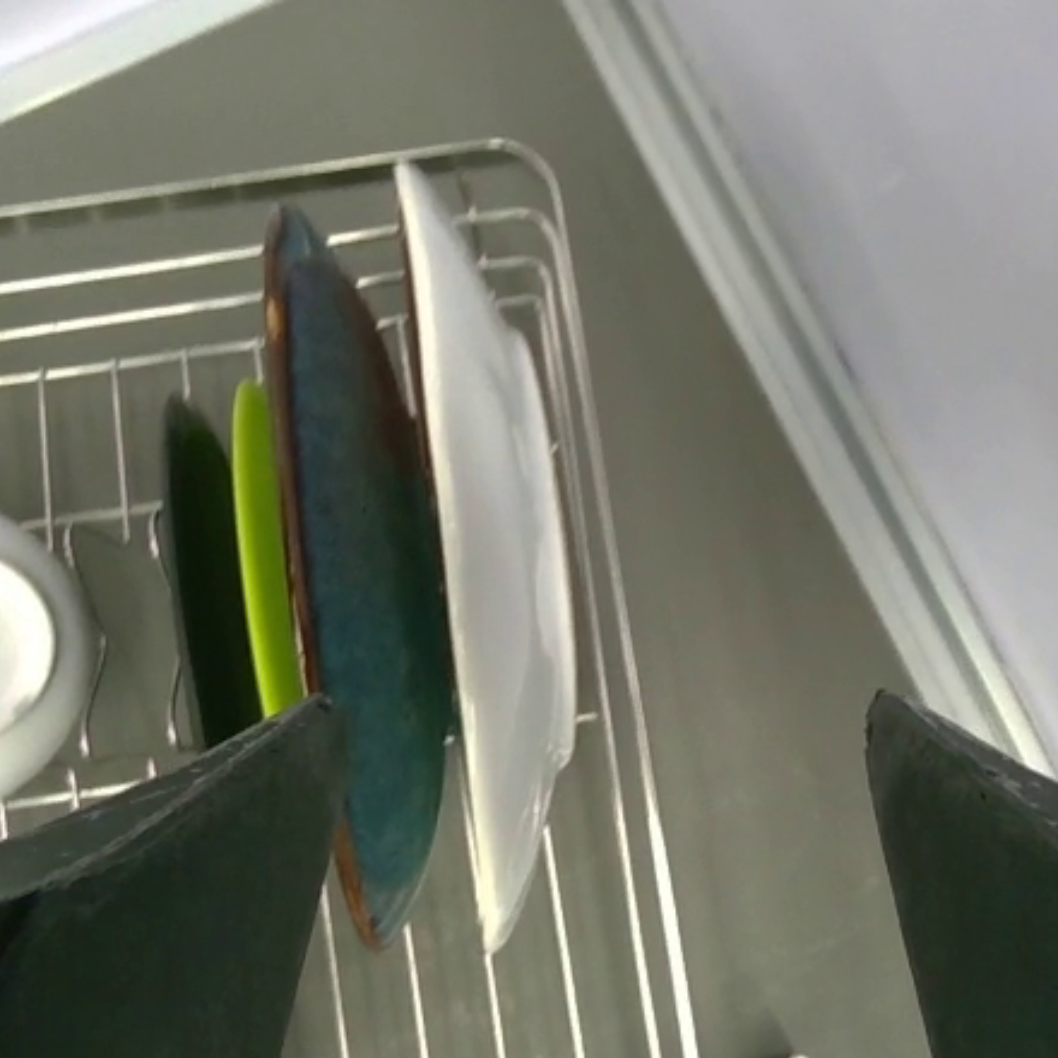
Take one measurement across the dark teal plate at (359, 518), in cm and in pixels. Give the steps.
Actual size ≈ 15.4 cm
Opposite edges: (325, 248), (408, 909)
Apparent size = √((408 − 325)² + (909 − 248)²) = 666 px
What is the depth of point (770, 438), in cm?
40.1
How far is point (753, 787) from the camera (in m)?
0.387
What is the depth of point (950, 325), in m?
0.345
